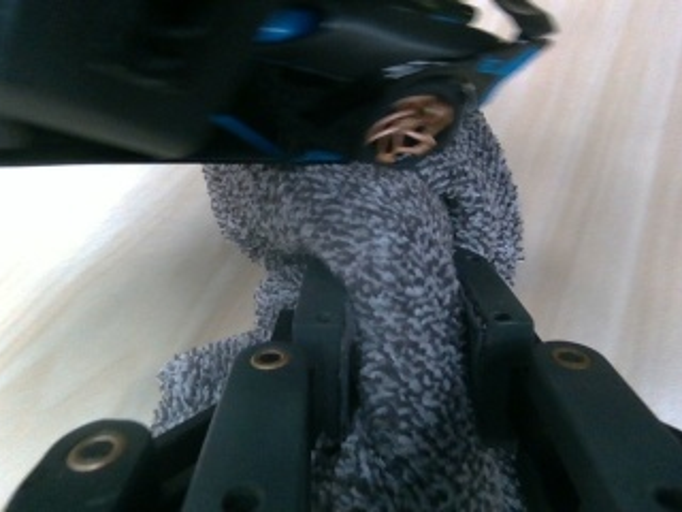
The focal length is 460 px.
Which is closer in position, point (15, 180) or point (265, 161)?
point (265, 161)

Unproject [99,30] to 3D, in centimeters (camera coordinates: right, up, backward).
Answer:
(-2.4, 2.2, -4.5)

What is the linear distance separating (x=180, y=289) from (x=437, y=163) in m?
0.10

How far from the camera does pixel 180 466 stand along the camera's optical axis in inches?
2.55

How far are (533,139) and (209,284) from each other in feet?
0.44

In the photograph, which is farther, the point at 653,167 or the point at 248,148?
the point at 653,167

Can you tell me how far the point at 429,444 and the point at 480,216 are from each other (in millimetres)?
46

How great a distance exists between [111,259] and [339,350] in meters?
0.11

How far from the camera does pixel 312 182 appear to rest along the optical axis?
8.1cm

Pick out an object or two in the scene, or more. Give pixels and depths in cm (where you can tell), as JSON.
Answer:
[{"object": "grey speckled cloth", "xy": [367, 214], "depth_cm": 7.7}, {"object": "wheel", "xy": [414, 122]}]

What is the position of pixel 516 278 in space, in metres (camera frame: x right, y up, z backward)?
(0.058, -0.007, -0.152)

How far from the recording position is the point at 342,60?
0.07 m

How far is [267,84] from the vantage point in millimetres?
73

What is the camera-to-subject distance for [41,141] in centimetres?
6.1

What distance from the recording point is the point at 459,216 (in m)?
0.09

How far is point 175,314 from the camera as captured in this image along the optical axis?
5.63 inches

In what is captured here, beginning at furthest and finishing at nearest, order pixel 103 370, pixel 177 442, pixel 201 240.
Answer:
pixel 201 240 → pixel 103 370 → pixel 177 442

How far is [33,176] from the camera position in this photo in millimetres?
167
